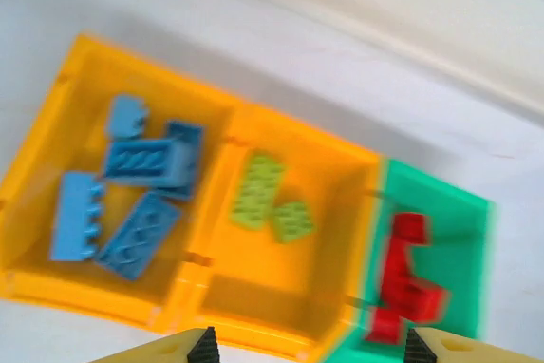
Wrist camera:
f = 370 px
(1) If a zoomed-in crop is centered on the studs-up blue brick seen at column 77, row 229 and I want it on the green brick seen at column 264, row 172 instead, which way do I slide the crop, right or left?
Solution: Right.
(2) Would rotating the camera to the left push the light blue hollow plastic brick seen at column 134, row 245 further from the centre of view?
Solution: No.
(3) A caption banner slides in from one edge of the photo. From which edge, top or bottom, must it come to cover the light blue hollow plastic brick seen at column 134, row 245 before the green brick seen at column 264, row 172?
Solution: Bottom.
(4) If this photo were printed on thin paper and viewed from the printed side, on which side would the studs-up blue brick seen at column 77, row 229 be: right or left?
Solution: Left.
(5) Would a gripper starting at the left edge of the image have more or less risk of hitting the light blue hollow plastic brick seen at column 134, row 245 than one at the right edge?
Solution: More.
